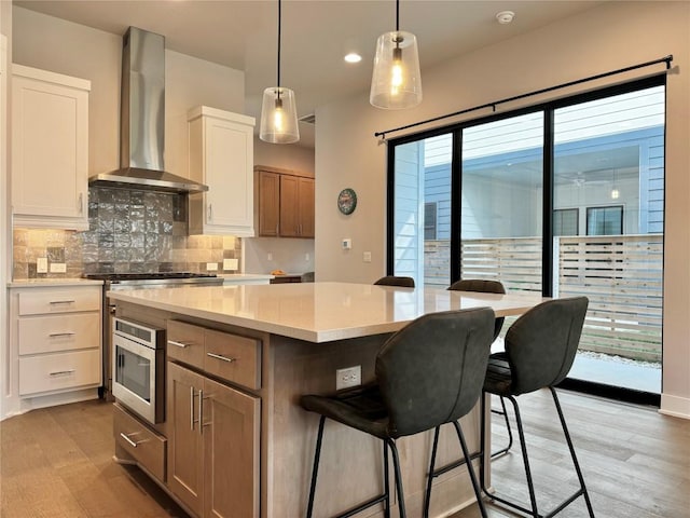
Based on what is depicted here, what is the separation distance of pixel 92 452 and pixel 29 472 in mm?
299

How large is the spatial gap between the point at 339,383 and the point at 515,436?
65.2 inches

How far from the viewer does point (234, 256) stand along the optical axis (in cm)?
506

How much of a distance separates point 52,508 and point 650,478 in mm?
2675

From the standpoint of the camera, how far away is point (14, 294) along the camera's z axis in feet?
10.6

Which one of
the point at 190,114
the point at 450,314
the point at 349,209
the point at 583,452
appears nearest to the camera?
the point at 450,314

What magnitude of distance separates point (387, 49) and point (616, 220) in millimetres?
2415

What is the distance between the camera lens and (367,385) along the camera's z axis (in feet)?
5.64

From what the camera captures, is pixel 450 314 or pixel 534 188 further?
pixel 534 188

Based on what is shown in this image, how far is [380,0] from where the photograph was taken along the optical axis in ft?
11.9

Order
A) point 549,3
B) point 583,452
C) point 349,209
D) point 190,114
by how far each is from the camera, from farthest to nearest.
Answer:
point 349,209, point 190,114, point 549,3, point 583,452

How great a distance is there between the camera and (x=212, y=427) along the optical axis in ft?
5.48

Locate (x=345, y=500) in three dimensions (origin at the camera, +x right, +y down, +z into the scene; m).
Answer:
(0.00, 0.83, 1.64)

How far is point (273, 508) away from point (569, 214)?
3406 millimetres

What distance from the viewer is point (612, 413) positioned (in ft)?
10.6

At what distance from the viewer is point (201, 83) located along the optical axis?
4797 mm

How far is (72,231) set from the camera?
157 inches

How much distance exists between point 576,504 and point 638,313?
6.59ft

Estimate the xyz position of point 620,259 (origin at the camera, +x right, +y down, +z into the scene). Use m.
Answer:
(2.09, 0.00, 3.64)

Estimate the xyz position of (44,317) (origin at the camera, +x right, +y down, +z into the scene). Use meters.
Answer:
(-2.10, 0.41, 3.35)

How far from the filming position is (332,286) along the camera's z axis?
291 centimetres

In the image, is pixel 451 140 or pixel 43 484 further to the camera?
pixel 451 140

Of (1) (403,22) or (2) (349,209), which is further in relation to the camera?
(2) (349,209)
